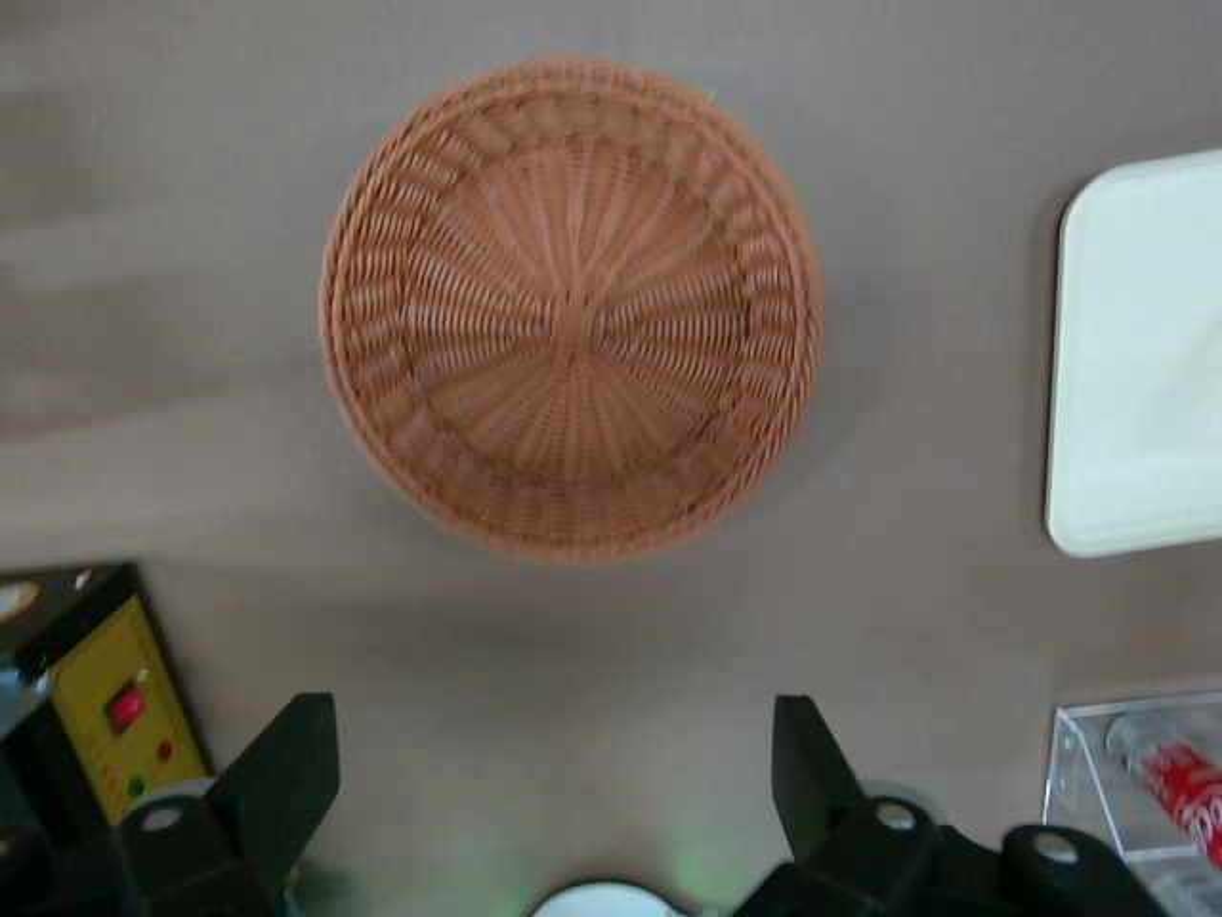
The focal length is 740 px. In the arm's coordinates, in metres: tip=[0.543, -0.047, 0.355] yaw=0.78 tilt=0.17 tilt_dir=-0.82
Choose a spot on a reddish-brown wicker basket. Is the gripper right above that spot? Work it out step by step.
Reddish-brown wicker basket: pixel (575, 291)
Going straight down, the gripper lands at: (595, 375)
Offset right in the image ≈ -0.012 m
Offset up in the image ≈ 0.054 m
Image right, in the arm's axes = (cos(yaw), sin(yaw)) = (cos(0.78), sin(0.78)) = (0.711, 0.703)
Image up, in the arm's axes = (-sin(yaw), cos(yaw)) = (-0.703, 0.711)
Move = offset right × image right + offset up × image up = -0.012 × (0.711, 0.703) + 0.054 × (-0.703, 0.711) = (-0.046, 0.030) m
Goal = tip + move = (0.543, -0.047) + (-0.046, 0.030) = (0.497, -0.017) m
Distance to move = √((-0.046)² + 0.030²) = 0.055 m
Lined up (within 0.02 m)? 0.055 ≥ 0.02, so no
